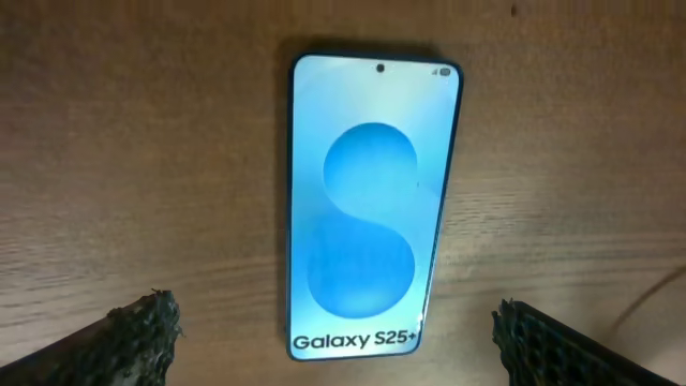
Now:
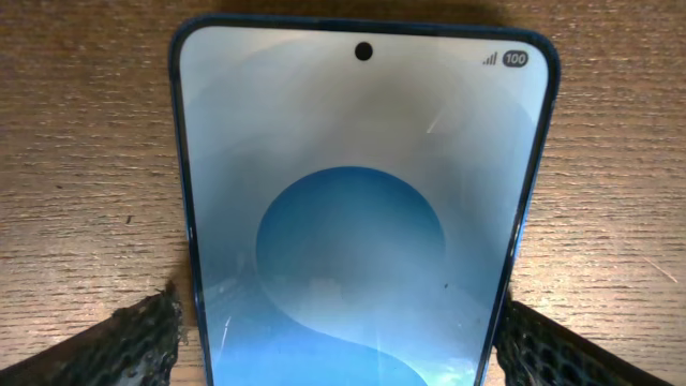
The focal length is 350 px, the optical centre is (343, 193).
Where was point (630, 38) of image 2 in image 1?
[493, 63]
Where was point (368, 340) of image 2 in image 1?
[378, 219]
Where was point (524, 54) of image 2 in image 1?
[448, 69]
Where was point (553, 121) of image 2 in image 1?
[462, 102]
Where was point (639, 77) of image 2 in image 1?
[498, 81]
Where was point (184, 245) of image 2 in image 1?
[275, 172]
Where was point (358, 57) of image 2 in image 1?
[378, 70]
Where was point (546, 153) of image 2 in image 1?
[460, 117]
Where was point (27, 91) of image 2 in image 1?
[198, 85]
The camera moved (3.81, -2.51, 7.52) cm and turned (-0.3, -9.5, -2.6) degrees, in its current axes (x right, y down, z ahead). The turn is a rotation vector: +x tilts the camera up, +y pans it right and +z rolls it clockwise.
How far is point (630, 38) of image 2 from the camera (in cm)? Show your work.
In image 1: (493, 63)
Lens distortion: small
Without the rotation = (493, 63) rotated by (0.3, 9.5, 2.6) degrees = (575, 58)
Parallax in x = 575 - 630 = -55 px
Pixels from centre = 575 - 343 = 232 px
Depth = (focal length * move right - pixels from centre * move ahead) / parallax = (350 * 3.81 - 232 * 7.52) / (-55) = (1333.5 - 1744.64) / (-55) = -411.14 / (-55) = 7.5 cm
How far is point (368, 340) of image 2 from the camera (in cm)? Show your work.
In image 1: (378, 219)
Lens distortion: small
Without the rotation = (378, 219) rotated by (0.3, 9.5, 2.6) degrees = (437, 221)
Parallax in y = 221 - 340 = -119 px
Pixels from centre = 221 - 193 = 28 px
Depth = (focal length * move down - pixels from centre * move ahead) / parallax = (350 * (-2.51) - 28 * 7.52) / (-119) = (-878.5 - 210.56) / (-119) = -1089.06 / (-119) = 9.2 cm
